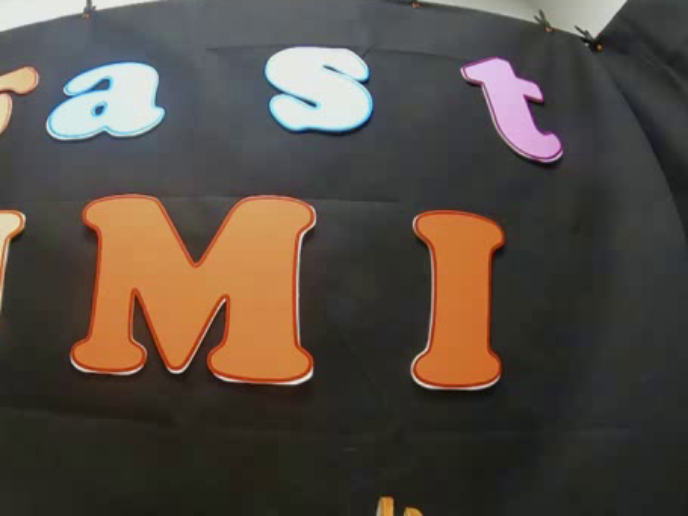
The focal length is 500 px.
Query: Guess how far the spot at (347,152) is from the lens. In centimetres, please.
Result: It's roughly 79.7 centimetres from the lens.
Query: Please report the distance between the lens and the spot at (223,400). In centimetres, please.
Result: Approximately 62.2 centimetres.
Query: I'd like the distance from the camera to the spot at (292,197). In centimetres, please.
Result: Approximately 74.5 centimetres.
Query: Depth to the spot at (73,244), please. In centimetres, please.
Result: 66.4 centimetres or so.
Query: How far off is the spot at (106,67) from whoever took this picture in centimetres?
Result: It's 84.1 centimetres away.
Query: Of the spot at (375,96) and the spot at (153,285), which lies nearer to the camera?
Result: The nearer one is the spot at (153,285).
